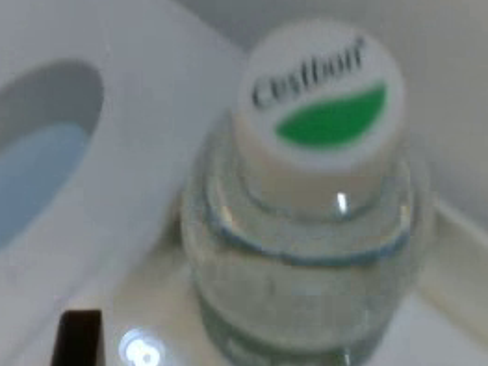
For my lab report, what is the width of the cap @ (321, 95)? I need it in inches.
Approx. 1.2 inches.
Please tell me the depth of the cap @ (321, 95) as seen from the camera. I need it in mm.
Approx. 209 millimeters.
